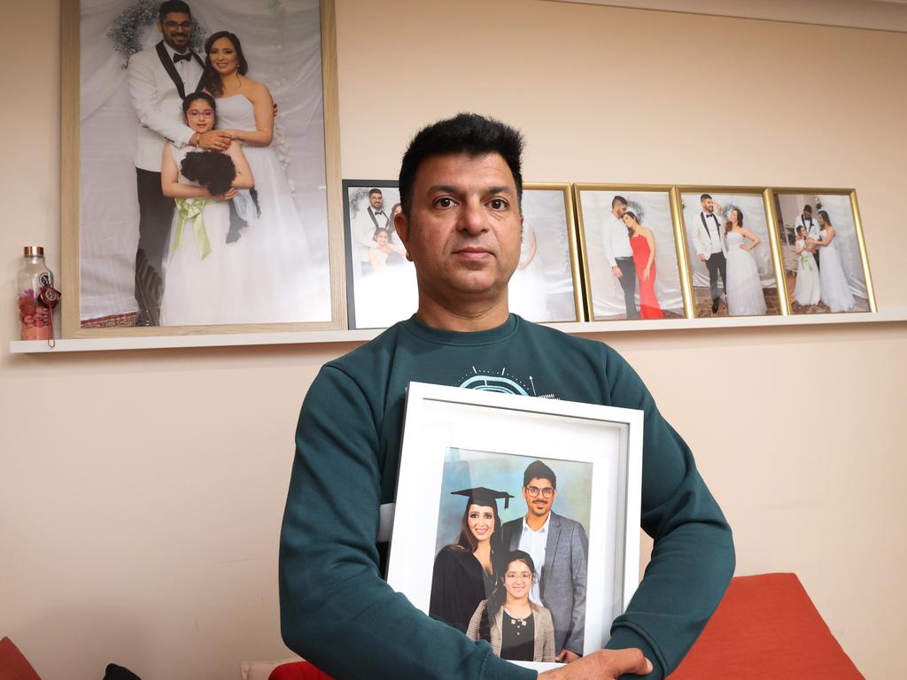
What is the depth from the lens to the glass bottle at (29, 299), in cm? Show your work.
Opposite edges: (34, 245), (35, 340)
Physical size across the view ≈ 27.4 cm
Apparent size = √((35 - 34)² + (340 - 245)²) = 95 px
Focal length ≈ 740 px
Distance = focal length × physical size / apparent size = 740 × 27.4 / 95 = 213.4 cm
